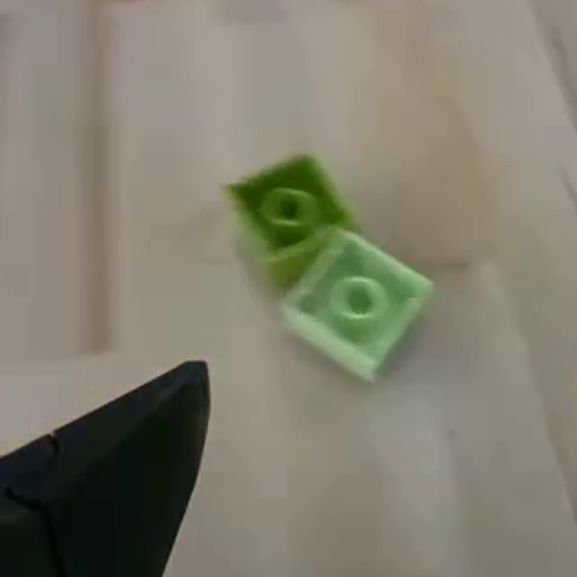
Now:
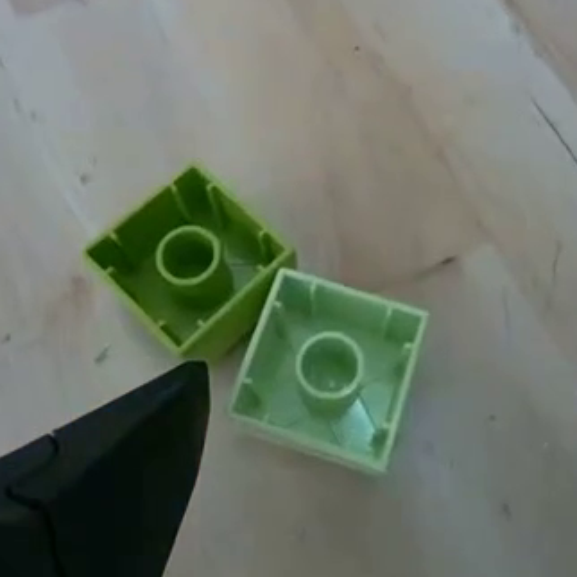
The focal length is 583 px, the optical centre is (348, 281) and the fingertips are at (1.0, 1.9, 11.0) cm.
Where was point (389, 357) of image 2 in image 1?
[397, 304]
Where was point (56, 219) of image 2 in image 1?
[212, 162]
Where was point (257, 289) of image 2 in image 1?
[323, 238]
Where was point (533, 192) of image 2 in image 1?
[541, 234]
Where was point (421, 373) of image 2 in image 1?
[421, 326]
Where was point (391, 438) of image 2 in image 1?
[383, 353]
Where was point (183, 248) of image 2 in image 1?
[284, 202]
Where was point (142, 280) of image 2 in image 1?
[256, 213]
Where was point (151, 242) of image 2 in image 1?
[266, 192]
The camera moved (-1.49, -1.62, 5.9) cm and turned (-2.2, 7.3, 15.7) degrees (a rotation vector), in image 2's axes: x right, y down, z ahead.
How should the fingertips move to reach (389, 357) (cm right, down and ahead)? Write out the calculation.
In image 1: (397, 304)
Lens distortion: small
Corrected for the turn = (397, 304) rotated by (2.2, -7.3, -15.7) degrees = (325, 278)
Shift in y = 278 - 357 = -79 px
Pixels from centre = 278 - 281 = -3 px
Depth = (focal length * move down - pixels from centre * move ahead) / shift = (583 * (-1.62) - (-3) * 5.9) / (-79) = (-944.46 - (-17.7)) / (-79) = -926.76 / (-79) = 11.7 cm
Right of the camera = (x - centre x) * depth / focal length = (389 - 348) * 11.7 / 583 = 0.8 cm
Down from the camera = (y - centre y) * depth / focal length = (357 - 281) * 11.7 / 583 = 1.5 cm
Offset = (right, down, depth) - fingertips = (0.8, 1.5, 11.7) - (1.0, 1.9, 11.0) = (-0.2, -0.4, 0.7) cm
Between the fingers? maybe
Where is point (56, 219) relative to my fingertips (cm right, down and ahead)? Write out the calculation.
In image 1: (212, 162)
Lens distortion: small
Corrected for the turn = (212, 162) rotated by (2.2, -7.3, -15.7) degrees = (98, 187)
Shift in x = 98 - 56 = 42 px
Pixels from centre = 98 - 348 = -250 px
Depth = (focal length * move right - pixels from centre * move ahead) / shift = (583 * (-1.49) - (-250) * 5.9) / 42 = (-868.67 - (-1475)) / 42 = 606.33 / 42 = 14.4 cm
Right of the camera = (x - centre x) * depth / focal length = (56 - 348) * 14.4 / 583 = -7.2 cm
Down from the camera = (y - centre y) * depth / focal length = (219 - 281) * 14.4 / 583 = -1.5 cm
Offset = (right, down, depth) - fingertips = (-7.2, -1.5, 14.4) - (1.0, 1.9, 11.0) = (-8.2, -3.4, 3.4) cm
Between the fingers? no
